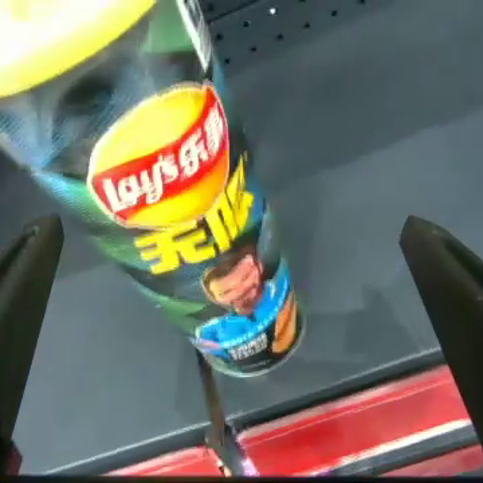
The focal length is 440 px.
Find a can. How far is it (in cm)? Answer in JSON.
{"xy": [85, 81], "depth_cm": 9.1}
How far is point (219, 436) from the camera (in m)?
0.231
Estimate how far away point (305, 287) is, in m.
0.258
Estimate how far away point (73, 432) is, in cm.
25.7
